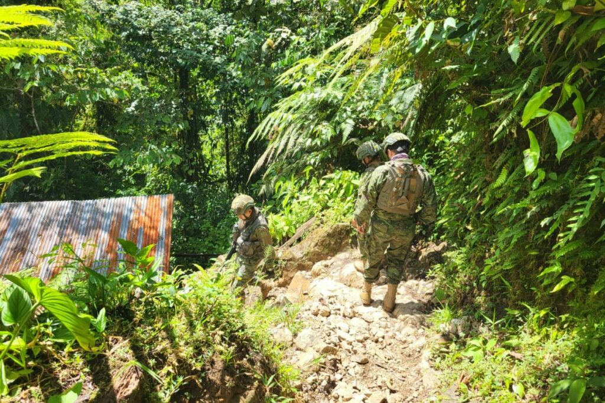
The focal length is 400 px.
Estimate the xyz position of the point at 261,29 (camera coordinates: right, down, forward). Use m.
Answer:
(-0.94, -3.94, 9.11)

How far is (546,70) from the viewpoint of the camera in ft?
9.18

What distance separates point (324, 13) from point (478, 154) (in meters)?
5.83

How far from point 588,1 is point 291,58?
681cm

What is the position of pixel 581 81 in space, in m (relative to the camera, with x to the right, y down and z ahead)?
(1.72, -0.74, 2.44)

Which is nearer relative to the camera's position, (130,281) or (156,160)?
(130,281)

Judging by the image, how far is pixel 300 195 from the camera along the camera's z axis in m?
7.34

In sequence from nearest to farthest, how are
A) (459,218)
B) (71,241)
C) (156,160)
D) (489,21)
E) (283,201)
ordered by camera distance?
1. (489,21)
2. (459,218)
3. (71,241)
4. (283,201)
5. (156,160)

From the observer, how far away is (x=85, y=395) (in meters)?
1.76

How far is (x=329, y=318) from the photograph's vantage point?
4246mm

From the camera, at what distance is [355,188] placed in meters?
6.55

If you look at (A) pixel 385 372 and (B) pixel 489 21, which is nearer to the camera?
(B) pixel 489 21

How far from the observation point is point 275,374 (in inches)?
103

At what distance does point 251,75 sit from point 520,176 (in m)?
6.88

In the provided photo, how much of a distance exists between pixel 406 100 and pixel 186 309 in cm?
389

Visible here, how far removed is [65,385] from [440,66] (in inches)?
143

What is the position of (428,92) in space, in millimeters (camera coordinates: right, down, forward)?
(1431, -1240, 4504)

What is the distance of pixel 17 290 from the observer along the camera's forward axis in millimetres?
1618

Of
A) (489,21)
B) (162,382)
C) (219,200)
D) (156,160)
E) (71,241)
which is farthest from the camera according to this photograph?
(219,200)

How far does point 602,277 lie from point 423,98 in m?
2.65

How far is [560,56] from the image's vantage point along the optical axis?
288 cm

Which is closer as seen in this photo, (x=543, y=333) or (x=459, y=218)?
(x=543, y=333)

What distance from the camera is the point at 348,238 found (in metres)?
6.26
